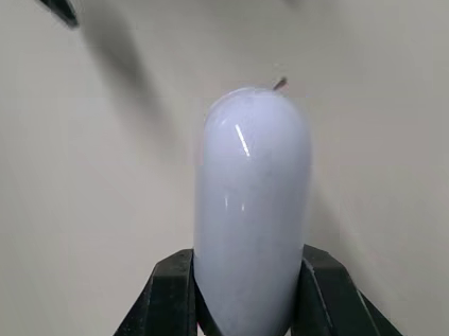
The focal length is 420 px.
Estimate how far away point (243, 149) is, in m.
0.070
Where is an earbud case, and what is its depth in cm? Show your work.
Location: (252, 217)
Endpoints: (196, 215), (302, 224)
Size in the image = sqrt((302 - 196)**2 + (224 - 215)**2) = 106 px
True size ~ 1.9 cm
Distance from the camera = focal length * true size / size in the image = 420 * 1.9 / 106 = 7.5 cm
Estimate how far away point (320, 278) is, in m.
0.073
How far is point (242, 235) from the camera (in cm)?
7.1
